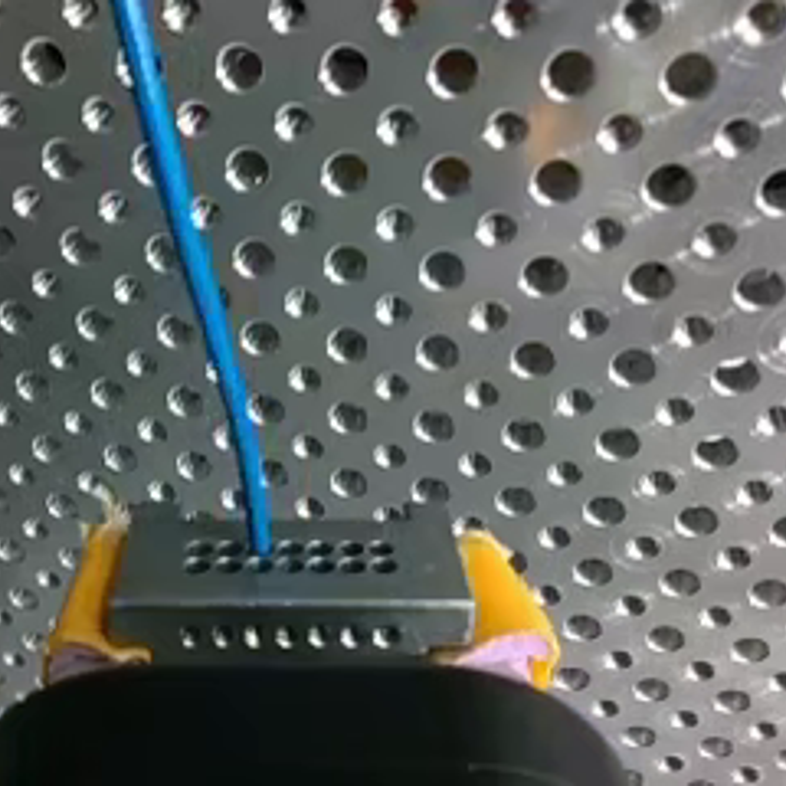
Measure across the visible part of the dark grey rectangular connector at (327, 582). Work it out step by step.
Physical span ≈ 3.8 cm
Edges: (116, 582), (466, 582)
Span in pixels = 466 - 116 = 350 px
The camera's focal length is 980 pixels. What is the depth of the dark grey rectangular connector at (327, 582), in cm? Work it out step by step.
Depth = focal length · physical span / span in pixels = 980 · 3.8 / 350 = 10.6 cm
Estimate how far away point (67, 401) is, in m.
0.249
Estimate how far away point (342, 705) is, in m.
0.081
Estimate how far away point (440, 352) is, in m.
0.218
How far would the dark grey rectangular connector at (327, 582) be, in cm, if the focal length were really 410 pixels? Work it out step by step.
Depth = focal length · physical span / span in pixels = 410 · 3.8 / 350 = 4.5 cm
